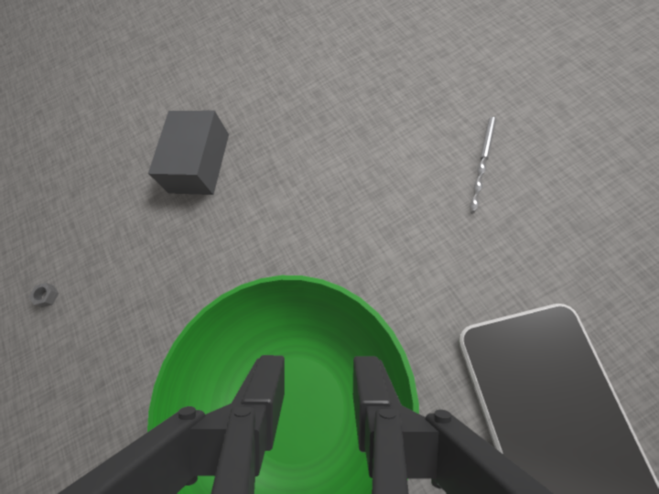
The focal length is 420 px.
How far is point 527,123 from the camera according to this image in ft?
1.06

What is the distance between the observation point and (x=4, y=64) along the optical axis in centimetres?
45.0

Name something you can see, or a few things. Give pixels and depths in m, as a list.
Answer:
- bowl (313, 376): 0.271 m
- block (189, 153): 0.323 m
- phone (554, 403): 0.240 m
- nut (40, 292): 0.328 m

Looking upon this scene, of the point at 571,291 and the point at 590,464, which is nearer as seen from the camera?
the point at 590,464

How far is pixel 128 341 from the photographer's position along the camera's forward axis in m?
0.30

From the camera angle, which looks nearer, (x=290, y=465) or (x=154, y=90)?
(x=290, y=465)

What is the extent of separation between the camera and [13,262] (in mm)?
348

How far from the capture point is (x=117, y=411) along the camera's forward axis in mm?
286

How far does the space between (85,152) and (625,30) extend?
47.7 centimetres

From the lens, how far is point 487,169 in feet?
1.02

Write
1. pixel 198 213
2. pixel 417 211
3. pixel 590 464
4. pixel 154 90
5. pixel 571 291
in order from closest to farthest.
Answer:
pixel 590 464
pixel 571 291
pixel 417 211
pixel 198 213
pixel 154 90

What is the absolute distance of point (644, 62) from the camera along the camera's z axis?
1.071 feet

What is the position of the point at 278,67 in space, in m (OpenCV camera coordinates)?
(-0.047, -0.167, 0.386)

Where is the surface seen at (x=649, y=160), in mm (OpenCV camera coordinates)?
(227, -61, 295)

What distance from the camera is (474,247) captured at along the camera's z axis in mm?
291

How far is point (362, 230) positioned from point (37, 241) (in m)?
0.28

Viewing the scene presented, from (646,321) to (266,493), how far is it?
0.25 metres

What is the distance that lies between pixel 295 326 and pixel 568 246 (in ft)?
0.63
